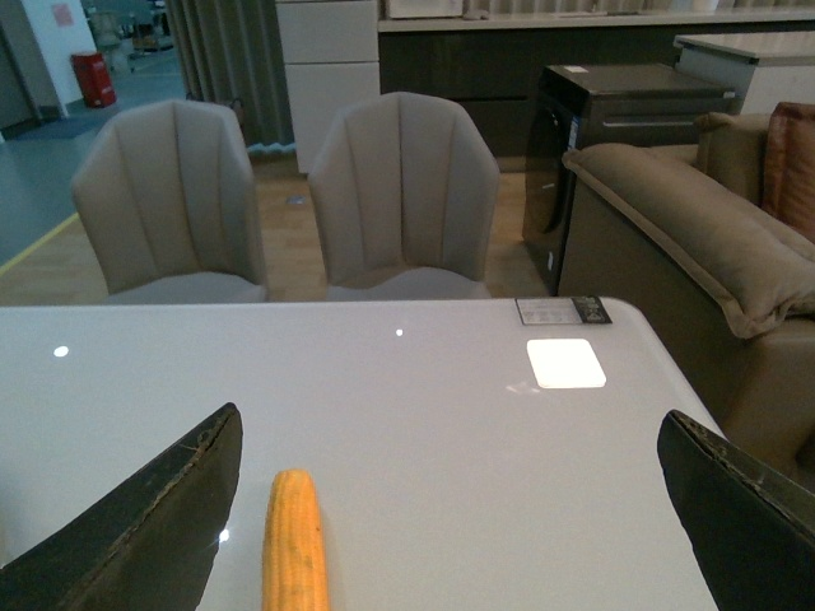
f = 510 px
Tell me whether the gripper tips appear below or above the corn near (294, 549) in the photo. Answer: above
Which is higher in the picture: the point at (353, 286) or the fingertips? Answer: the point at (353, 286)
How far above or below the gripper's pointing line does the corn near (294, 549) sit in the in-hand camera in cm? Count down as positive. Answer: 28.5
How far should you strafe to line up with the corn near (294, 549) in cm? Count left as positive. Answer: 9.6
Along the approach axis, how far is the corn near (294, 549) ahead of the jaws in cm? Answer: 16.9
